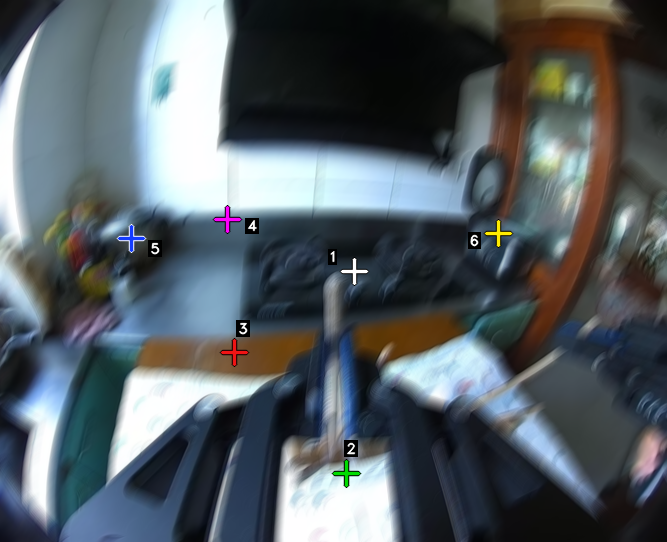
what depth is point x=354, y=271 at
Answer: 843 mm
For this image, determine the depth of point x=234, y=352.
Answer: 478 mm
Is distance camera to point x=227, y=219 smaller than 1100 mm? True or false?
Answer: True
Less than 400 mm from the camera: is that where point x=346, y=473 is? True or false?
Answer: True
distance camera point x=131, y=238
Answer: 625 mm
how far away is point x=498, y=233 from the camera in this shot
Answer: 830 mm
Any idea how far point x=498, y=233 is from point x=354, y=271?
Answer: 570 mm
